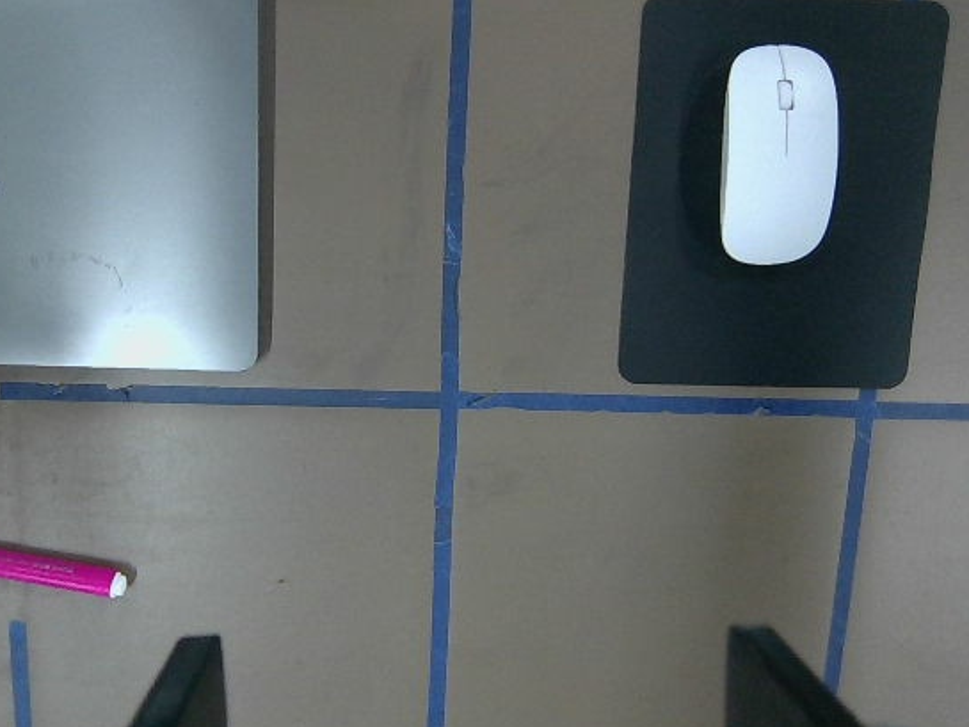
the mouse width:
60 mm.
est. length of the mouse:
110 mm.
the mouse distance to camera:
412 mm.
